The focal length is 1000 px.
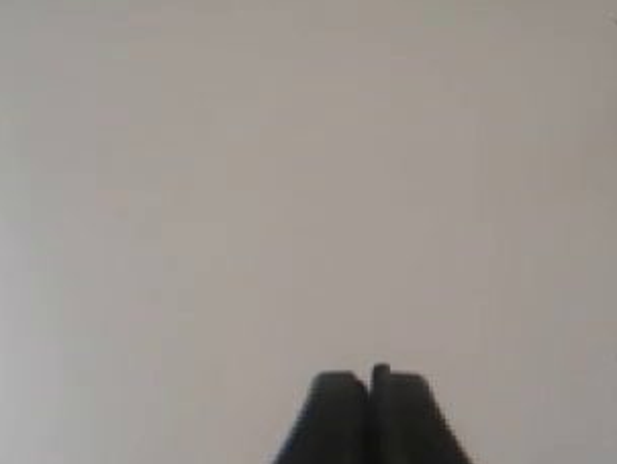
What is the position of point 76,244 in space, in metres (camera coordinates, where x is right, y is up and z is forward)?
(-0.072, -0.004, 0.318)

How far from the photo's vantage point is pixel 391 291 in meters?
0.297

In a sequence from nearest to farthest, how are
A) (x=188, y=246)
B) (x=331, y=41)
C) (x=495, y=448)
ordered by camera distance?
(x=495, y=448)
(x=188, y=246)
(x=331, y=41)

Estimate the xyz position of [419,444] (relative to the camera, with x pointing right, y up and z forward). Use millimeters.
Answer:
(11, -20, 97)

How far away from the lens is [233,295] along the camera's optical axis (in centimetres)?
30.0

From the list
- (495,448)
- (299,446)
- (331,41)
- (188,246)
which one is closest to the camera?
(299,446)

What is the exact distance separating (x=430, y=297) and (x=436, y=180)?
0.166 ft

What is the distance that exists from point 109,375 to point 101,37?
0.167 metres

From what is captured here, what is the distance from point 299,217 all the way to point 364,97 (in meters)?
0.066

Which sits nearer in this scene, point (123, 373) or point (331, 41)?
point (123, 373)

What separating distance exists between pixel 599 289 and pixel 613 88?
9.9cm

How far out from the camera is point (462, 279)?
0.983 ft

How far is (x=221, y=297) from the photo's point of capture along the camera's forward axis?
0.299 meters

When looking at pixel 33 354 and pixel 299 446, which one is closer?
pixel 299 446

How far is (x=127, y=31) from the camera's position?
40.0 centimetres

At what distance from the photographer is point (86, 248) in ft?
1.038

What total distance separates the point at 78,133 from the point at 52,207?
1.44 inches

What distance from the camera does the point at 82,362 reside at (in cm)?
28.5

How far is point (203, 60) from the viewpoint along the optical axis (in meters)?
0.384

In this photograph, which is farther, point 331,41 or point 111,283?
point 331,41

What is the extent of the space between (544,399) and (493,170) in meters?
0.091

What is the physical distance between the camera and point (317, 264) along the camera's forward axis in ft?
1.005

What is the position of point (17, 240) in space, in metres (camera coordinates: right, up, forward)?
(-0.091, -0.002, 0.320)
